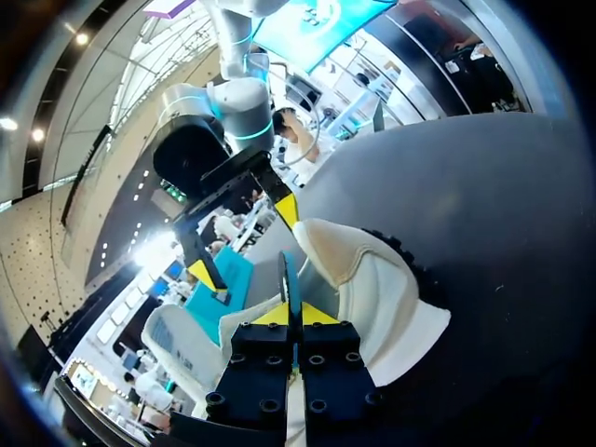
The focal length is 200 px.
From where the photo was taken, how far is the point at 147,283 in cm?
470.8

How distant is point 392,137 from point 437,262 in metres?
0.390

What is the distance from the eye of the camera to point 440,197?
182 millimetres

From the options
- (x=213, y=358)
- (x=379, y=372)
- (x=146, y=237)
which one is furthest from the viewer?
(x=146, y=237)

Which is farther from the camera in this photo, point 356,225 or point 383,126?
point 383,126

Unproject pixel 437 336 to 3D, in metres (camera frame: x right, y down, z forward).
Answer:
(0.098, 0.075, 0.095)

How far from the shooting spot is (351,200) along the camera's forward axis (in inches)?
15.24

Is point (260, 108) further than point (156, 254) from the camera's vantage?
No

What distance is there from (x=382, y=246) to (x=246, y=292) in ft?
1.787

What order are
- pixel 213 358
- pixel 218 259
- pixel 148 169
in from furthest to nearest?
pixel 148 169
pixel 218 259
pixel 213 358

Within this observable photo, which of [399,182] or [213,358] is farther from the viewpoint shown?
[399,182]

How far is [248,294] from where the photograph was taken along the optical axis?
552 mm

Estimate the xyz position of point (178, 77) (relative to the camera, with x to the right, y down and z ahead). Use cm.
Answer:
(-328.9, -419.8, 352.6)

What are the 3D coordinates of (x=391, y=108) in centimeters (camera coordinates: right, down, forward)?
(92.9, -116.7, 149.8)

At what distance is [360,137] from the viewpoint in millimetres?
670

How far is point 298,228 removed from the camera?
10.9cm

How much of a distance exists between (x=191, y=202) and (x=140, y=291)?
658.9 centimetres

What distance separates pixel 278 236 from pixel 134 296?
20.694ft

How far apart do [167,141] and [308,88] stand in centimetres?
549.8

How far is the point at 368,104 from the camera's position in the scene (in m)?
3.021

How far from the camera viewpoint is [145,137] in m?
3.950

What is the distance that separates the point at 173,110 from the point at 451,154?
397 millimetres

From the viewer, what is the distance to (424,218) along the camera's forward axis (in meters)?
0.189
